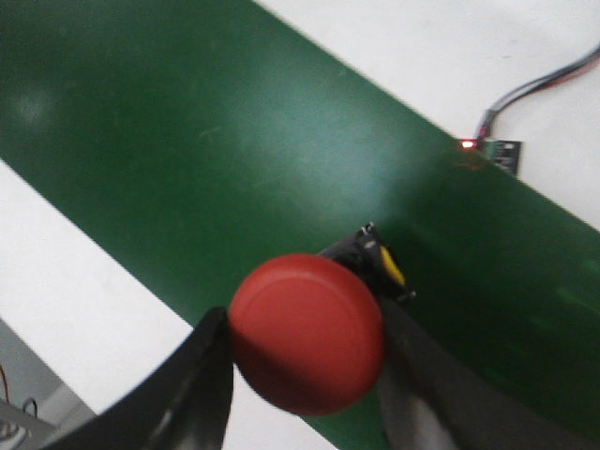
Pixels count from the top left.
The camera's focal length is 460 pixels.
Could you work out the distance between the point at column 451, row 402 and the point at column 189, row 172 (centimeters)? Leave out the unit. 19.0
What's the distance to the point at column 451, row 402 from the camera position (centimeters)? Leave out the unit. 7.1
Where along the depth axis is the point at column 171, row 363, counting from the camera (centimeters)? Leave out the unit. 8.6
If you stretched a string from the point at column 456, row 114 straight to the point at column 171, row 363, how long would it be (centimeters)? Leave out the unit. 22.0
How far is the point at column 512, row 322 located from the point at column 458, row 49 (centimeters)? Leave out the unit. 14.9
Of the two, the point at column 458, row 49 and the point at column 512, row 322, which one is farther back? point at column 458, row 49
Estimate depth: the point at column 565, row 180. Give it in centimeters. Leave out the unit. 24.5
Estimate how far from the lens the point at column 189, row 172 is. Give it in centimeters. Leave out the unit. 23.7
